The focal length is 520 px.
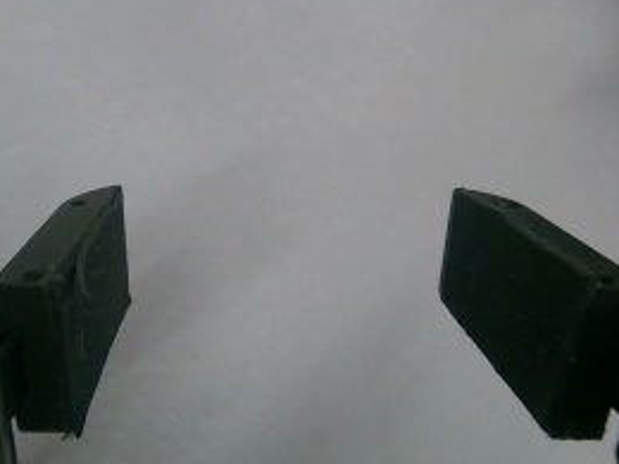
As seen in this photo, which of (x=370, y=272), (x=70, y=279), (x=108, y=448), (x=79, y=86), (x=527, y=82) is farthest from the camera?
(x=527, y=82)

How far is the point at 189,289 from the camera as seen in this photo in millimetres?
141

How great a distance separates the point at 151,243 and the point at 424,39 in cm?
14.7

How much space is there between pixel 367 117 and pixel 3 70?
0.399ft

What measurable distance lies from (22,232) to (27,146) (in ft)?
0.083

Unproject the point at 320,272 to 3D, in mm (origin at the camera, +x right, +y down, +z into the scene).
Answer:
(3, 12, 161)

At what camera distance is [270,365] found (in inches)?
5.67

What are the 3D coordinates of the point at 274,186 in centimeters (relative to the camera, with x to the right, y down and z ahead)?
(-1.1, -1.4, 16.4)

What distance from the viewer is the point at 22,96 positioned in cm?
13.7

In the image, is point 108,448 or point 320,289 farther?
point 320,289

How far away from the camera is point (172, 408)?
0.422ft

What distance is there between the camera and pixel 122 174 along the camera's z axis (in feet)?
0.468

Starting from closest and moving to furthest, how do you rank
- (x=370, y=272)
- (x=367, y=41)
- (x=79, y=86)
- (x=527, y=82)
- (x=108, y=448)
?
(x=108, y=448) < (x=79, y=86) < (x=370, y=272) < (x=367, y=41) < (x=527, y=82)

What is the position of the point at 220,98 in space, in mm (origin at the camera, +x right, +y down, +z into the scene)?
(-29, -44, 166)

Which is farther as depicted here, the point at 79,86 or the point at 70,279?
the point at 79,86

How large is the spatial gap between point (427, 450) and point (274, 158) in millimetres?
98

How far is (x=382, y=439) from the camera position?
15.2cm

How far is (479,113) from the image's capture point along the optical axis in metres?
0.218

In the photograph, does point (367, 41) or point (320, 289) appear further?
point (367, 41)

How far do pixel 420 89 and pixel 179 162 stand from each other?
105mm

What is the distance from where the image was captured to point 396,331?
0.544 ft

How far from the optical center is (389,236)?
0.581 ft

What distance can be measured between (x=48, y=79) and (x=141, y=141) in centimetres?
3.3
